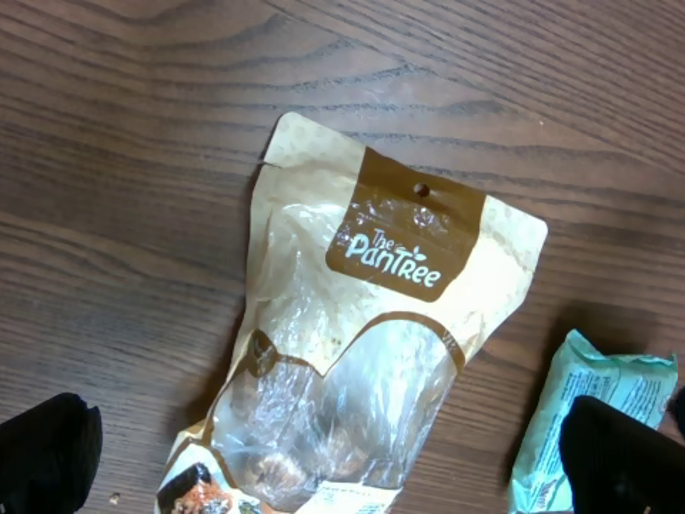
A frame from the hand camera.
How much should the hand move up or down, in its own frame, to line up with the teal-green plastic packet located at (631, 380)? 3.9 in down
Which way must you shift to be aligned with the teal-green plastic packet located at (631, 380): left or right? right
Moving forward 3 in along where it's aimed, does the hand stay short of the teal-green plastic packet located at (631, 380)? yes
